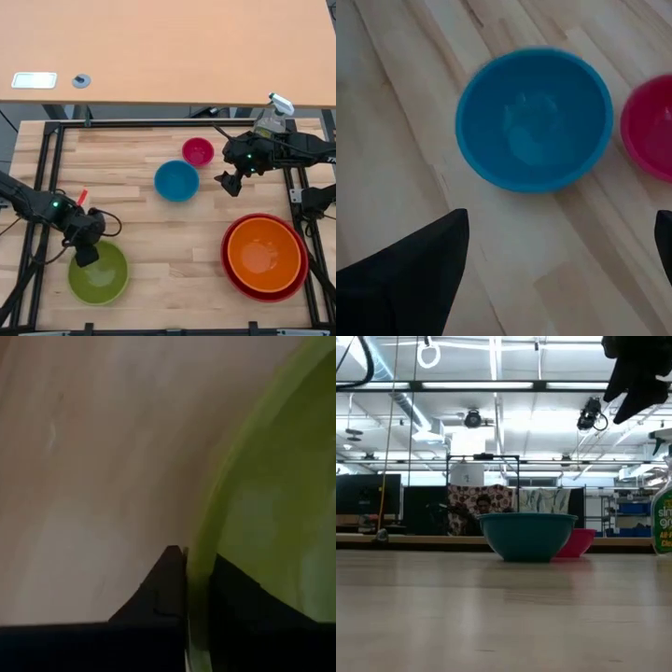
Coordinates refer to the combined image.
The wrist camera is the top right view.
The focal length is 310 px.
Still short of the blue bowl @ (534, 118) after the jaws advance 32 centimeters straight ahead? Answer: No
